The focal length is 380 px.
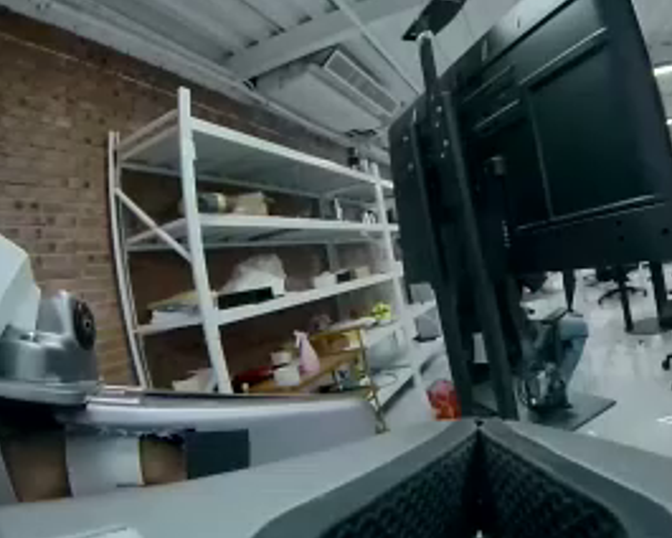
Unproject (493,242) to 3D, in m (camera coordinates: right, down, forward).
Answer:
(0.389, -0.063, 0.910)

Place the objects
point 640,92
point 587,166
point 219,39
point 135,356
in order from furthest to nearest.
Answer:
point 219,39
point 135,356
point 587,166
point 640,92

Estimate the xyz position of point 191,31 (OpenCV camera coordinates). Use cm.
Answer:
(-108.9, -155.4, 246.9)

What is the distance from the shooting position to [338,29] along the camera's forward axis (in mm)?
2380

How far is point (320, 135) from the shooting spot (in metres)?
3.779

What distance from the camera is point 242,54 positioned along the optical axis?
2.816 m

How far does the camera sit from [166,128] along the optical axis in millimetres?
1793

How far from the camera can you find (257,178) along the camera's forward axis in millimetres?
2766

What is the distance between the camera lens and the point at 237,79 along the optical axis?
8.801 ft

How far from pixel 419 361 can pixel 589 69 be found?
317.0 centimetres

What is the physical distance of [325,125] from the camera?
3.700 metres

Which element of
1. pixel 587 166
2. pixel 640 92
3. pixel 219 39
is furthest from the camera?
pixel 219 39

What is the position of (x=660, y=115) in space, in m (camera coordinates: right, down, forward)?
(0.540, -0.266, 0.464)

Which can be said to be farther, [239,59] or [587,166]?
[239,59]

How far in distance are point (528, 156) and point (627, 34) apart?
1.157 ft

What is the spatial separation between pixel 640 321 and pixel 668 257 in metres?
3.347

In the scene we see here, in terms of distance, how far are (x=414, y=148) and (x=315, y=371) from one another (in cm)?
114.9

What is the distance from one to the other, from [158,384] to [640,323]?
147.65 inches

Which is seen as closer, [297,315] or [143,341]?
[143,341]

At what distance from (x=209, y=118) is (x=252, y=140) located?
818mm

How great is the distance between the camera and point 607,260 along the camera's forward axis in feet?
1.905

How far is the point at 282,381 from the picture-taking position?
1.781 meters

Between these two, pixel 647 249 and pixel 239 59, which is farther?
pixel 239 59
